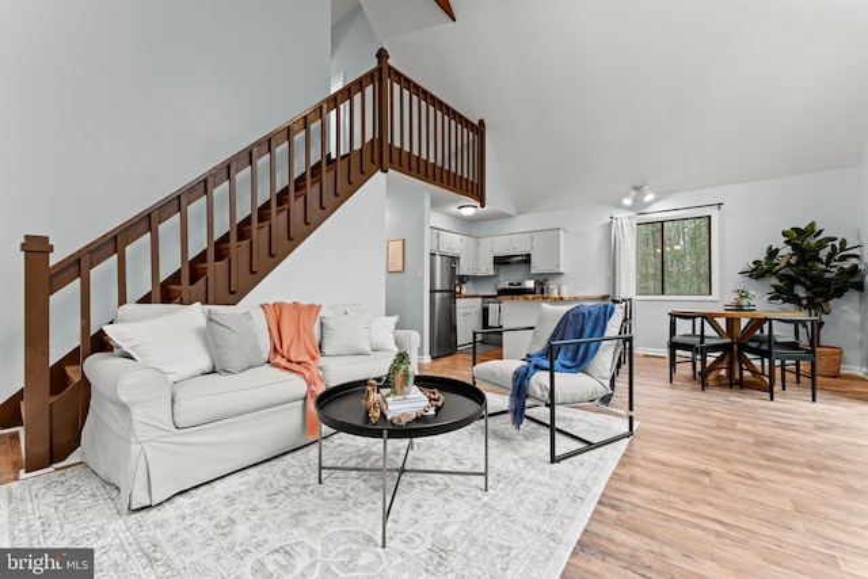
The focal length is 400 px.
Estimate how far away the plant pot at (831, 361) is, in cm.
437.9
